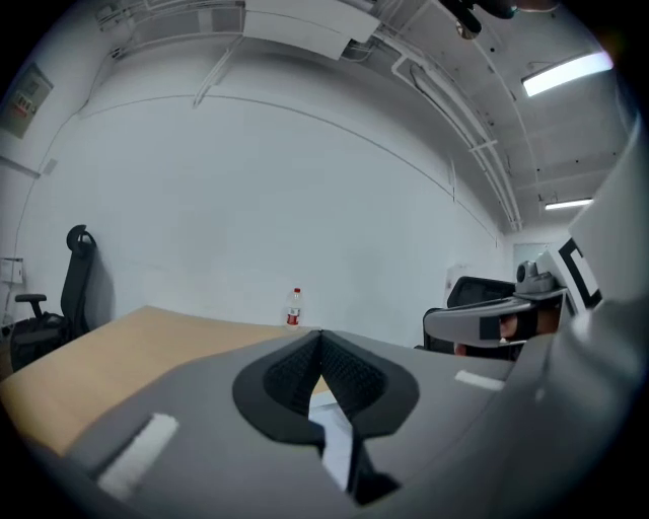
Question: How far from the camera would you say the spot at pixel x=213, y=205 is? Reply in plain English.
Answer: It's 66.1 cm away.

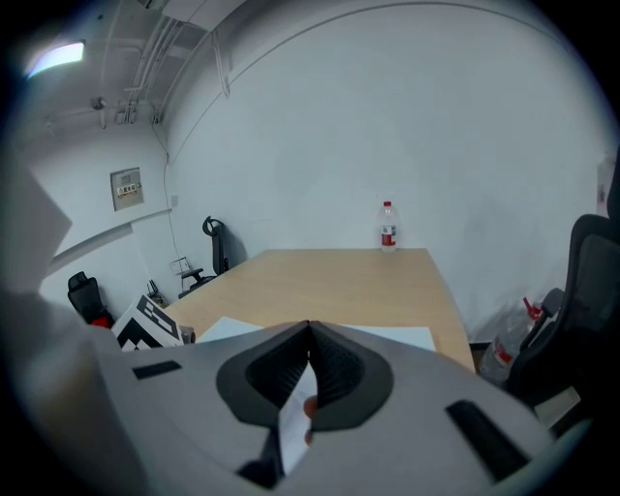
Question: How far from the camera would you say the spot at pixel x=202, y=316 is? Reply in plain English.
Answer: It's 41.5 cm away.

